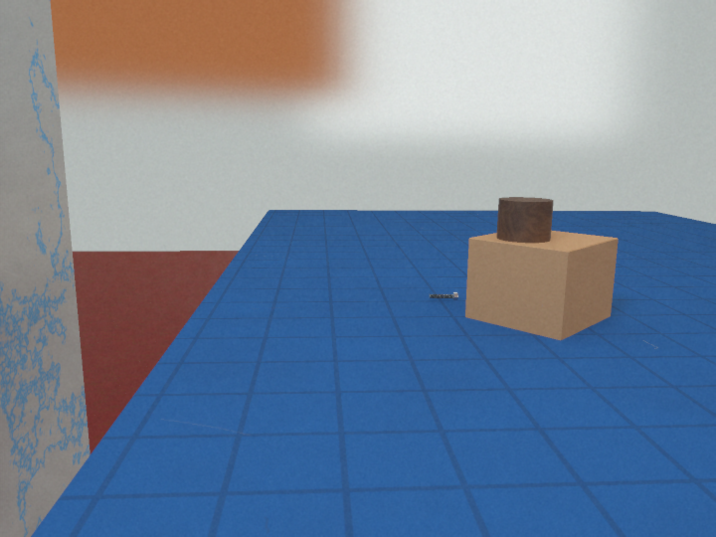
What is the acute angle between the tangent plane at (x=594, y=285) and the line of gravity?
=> ~0°
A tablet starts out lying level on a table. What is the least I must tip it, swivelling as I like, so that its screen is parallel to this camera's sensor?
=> ~78°
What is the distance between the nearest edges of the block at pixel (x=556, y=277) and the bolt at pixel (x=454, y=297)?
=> ~2.5 centimetres
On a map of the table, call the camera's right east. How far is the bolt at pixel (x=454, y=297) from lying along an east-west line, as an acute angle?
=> ~1°
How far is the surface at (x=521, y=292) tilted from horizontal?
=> ~90°
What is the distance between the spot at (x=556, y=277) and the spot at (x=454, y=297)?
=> ~9.2 centimetres
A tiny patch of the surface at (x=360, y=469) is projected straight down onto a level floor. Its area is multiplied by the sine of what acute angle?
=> ~90°
